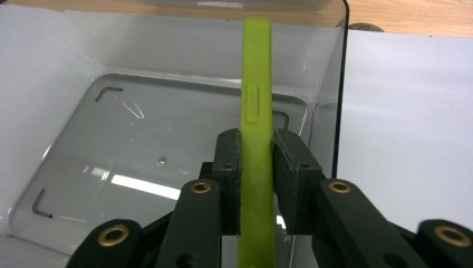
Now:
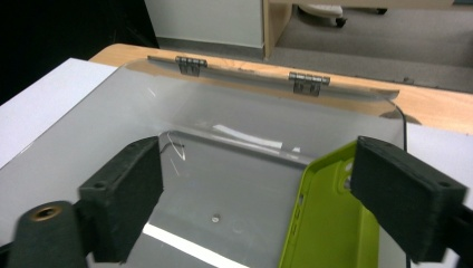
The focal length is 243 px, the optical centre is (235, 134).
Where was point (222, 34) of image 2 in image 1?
out of view
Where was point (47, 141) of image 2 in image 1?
out of view
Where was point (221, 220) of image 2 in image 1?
[167, 163]
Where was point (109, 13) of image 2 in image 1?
out of view
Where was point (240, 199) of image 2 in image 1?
[187, 138]
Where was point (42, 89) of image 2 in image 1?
out of view
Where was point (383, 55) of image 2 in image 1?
out of view
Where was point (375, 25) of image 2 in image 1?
out of view
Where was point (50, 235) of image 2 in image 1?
on the gripper
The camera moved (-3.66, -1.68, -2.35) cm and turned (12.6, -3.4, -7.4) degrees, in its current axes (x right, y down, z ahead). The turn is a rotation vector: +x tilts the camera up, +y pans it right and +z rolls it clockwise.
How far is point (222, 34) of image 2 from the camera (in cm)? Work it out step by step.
Same point in image 1: out of view, so can't triangulate
Estimated depth ≈ 145.2 cm
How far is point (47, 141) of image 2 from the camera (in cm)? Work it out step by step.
Same point in image 1: out of view, so can't triangulate
Estimated depth ≈ 17.4 cm
